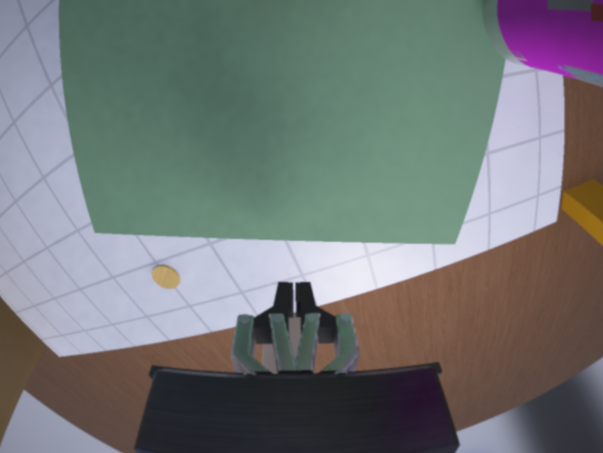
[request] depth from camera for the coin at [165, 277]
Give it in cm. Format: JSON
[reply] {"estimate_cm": 21.4}
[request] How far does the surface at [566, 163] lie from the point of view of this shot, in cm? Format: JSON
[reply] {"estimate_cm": 113.6}
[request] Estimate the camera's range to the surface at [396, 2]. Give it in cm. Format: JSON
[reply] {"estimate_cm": 12.5}
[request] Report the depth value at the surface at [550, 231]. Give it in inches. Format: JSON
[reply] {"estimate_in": 53.7}
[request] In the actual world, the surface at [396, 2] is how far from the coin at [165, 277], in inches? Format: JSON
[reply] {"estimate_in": 9.1}
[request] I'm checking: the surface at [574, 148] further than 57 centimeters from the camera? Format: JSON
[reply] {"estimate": true}
